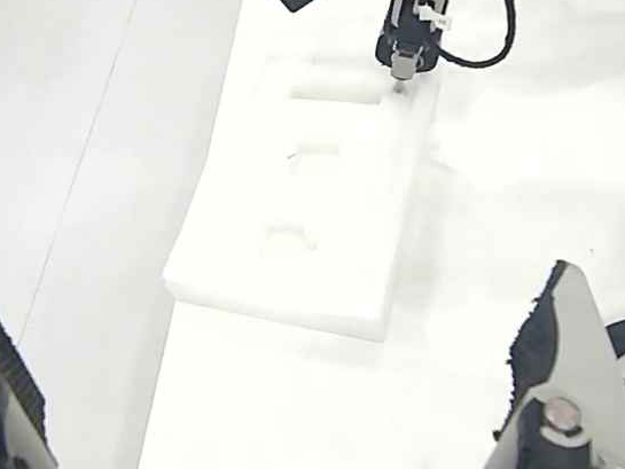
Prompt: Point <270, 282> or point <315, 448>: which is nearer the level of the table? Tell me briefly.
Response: Point <315, 448> is lower.

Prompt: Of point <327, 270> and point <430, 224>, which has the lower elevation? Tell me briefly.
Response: Point <430, 224> is lower.

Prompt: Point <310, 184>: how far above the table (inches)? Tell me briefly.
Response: Its height is 1 inch.

